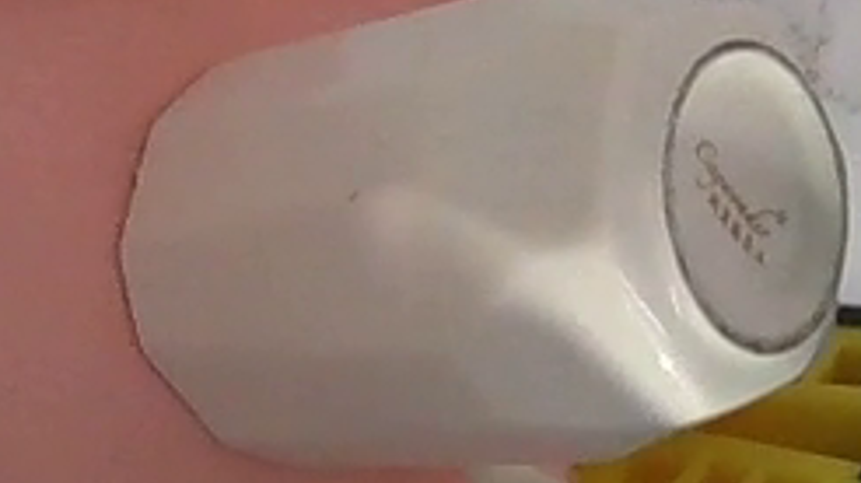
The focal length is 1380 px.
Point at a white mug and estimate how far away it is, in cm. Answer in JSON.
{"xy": [505, 236], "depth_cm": 18.8}
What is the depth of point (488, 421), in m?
0.206
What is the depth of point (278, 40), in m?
0.284
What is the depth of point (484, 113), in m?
0.196
